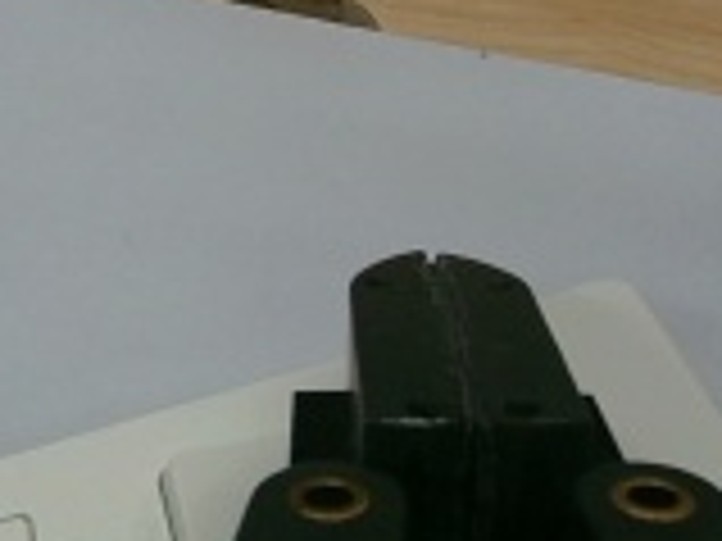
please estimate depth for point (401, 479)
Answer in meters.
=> about 0.075 m
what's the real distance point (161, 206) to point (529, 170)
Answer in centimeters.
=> about 6.5 cm
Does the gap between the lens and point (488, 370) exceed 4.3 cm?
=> yes
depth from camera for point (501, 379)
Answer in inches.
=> about 3.2 in
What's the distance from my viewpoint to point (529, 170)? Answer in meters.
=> about 0.174 m
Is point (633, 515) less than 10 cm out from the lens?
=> yes
